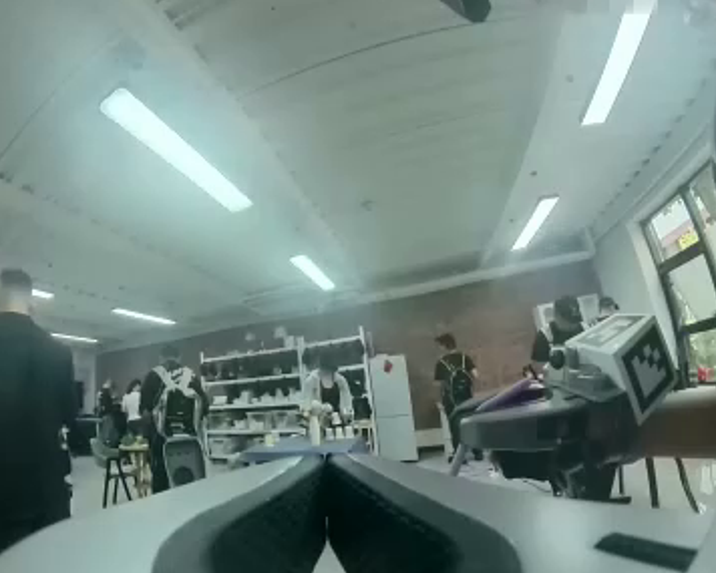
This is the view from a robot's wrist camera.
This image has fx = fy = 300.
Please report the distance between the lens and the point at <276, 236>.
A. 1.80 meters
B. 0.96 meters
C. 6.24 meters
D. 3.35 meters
D.
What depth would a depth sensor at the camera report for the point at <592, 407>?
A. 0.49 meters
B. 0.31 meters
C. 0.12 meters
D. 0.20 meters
D.
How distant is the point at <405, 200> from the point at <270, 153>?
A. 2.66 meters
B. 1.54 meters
B.
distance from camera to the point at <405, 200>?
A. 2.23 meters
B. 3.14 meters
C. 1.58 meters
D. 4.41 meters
B.
